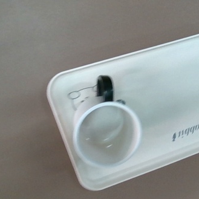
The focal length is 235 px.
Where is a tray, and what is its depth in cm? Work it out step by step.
Position in the image: (195, 68)
Opposite edges: (127, 54), (164, 166)
Size in the image = √((164 - 127)² + (166 - 54)²) = 118 px
Real size ≈ 22.5 cm
Depth = focal length × real size / size in the image = 235 × 22.5 / 118 = 44.8 cm
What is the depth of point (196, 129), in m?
0.47
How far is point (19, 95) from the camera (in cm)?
36.0
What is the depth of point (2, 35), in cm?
33.3
